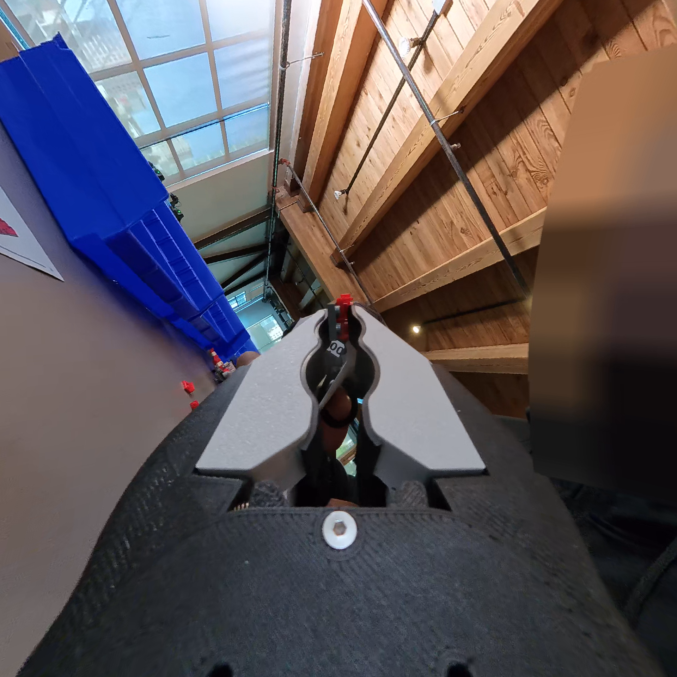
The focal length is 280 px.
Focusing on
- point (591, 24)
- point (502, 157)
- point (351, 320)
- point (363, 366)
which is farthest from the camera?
point (502, 157)

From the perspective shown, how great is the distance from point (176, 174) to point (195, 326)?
445.9 centimetres

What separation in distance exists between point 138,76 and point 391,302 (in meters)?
3.771

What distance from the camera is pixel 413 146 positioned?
2660 mm

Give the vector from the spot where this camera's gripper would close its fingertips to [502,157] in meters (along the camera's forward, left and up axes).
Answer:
(2.200, -1.359, 1.481)

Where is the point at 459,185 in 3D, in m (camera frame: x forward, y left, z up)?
(2.822, -1.200, 1.519)

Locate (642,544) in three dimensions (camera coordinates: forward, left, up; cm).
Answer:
(18.2, -19.5, -13.2)

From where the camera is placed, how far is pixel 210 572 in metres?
0.045

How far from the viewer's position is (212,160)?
4004 millimetres

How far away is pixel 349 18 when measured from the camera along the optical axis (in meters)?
2.494

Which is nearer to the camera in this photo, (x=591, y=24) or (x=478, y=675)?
(x=478, y=675)

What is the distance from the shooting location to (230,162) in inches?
165.21

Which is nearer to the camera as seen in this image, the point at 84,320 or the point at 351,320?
the point at 351,320

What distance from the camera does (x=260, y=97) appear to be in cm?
348.3

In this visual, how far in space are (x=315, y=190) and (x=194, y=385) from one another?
17.153 ft

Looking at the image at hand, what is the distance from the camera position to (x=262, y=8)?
8.572ft

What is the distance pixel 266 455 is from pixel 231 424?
0.014m

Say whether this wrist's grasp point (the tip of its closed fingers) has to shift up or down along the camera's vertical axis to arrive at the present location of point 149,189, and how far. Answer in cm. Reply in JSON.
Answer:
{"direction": "up", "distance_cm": 13.4}

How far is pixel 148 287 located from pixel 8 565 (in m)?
0.337

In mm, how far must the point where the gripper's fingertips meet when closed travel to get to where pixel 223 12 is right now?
3833

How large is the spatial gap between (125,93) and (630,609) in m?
4.120

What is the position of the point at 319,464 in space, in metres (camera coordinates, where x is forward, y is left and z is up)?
(0.252, 0.017, -0.112)

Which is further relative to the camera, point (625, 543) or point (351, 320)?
point (625, 543)

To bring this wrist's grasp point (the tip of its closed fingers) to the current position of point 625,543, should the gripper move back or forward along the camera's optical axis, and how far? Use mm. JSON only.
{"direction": "forward", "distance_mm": 35}

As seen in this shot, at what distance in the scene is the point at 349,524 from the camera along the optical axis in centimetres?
5.2

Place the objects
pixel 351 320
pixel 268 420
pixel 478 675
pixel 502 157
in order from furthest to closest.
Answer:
pixel 502 157 → pixel 351 320 → pixel 268 420 → pixel 478 675

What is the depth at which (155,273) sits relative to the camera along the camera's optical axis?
338mm
